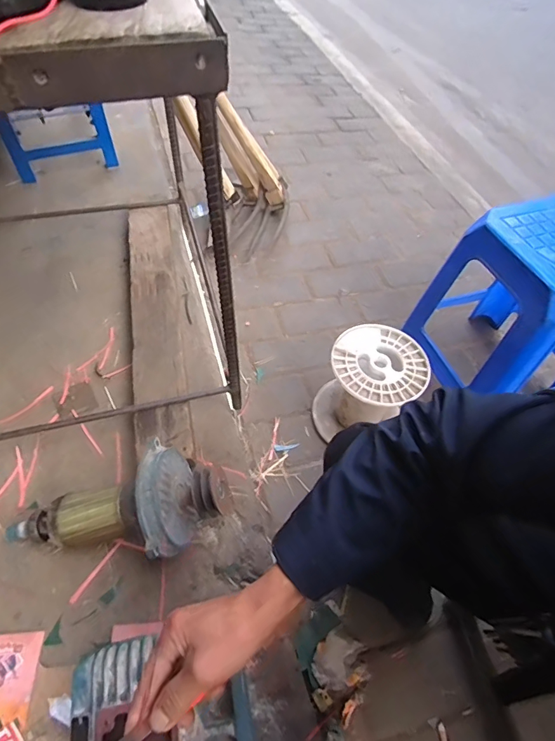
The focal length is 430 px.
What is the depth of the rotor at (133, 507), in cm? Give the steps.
Opposite edges: (8, 542), (173, 448)
Physical size ≈ 28.4 cm
Apparent size = sqrt((173 - 8)^2 + (542 - 448)^2) = 190 px
Depth = focal length * physical size / apparent size = 430 * 28.4 / 190 = 64.3 cm
